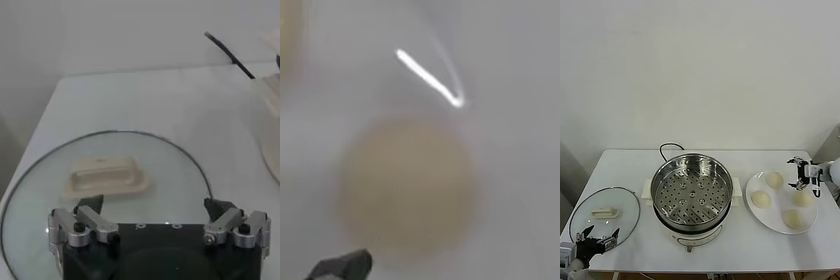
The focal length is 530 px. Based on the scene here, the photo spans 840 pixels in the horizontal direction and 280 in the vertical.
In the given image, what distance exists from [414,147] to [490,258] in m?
0.100

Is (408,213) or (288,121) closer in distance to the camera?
(288,121)

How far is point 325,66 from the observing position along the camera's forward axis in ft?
1.057

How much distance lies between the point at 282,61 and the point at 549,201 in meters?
0.240

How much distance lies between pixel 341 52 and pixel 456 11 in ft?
0.367

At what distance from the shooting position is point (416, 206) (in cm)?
34.5

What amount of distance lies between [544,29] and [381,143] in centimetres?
20.4

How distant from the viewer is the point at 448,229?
357mm

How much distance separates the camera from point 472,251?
368mm

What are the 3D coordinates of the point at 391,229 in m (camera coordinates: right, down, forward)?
(-0.017, 0.055, 0.333)

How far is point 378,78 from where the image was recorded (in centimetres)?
34.2

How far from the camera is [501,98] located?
413mm

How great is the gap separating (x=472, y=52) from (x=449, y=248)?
14.8 cm

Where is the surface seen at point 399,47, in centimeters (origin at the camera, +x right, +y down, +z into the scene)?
(-1.3, -6.1, 35.3)

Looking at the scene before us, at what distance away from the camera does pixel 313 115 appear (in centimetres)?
31.4

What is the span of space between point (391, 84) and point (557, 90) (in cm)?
17.7

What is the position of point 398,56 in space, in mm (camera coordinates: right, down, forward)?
(-14, -55, 351)

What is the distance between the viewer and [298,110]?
30.9cm

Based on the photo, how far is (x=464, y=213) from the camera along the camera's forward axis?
1.206ft
